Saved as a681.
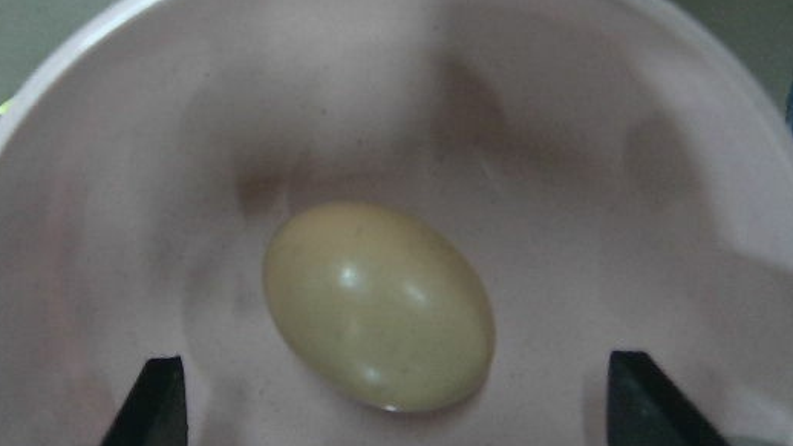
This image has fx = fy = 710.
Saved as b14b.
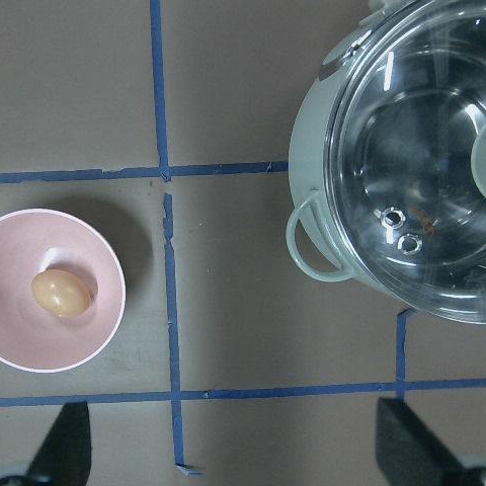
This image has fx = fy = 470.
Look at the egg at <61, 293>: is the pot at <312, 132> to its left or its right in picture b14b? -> Right.
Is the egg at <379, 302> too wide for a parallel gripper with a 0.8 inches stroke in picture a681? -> Yes.
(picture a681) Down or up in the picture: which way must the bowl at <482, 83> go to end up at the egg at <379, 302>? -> Down.
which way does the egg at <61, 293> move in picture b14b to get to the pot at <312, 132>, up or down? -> Up.
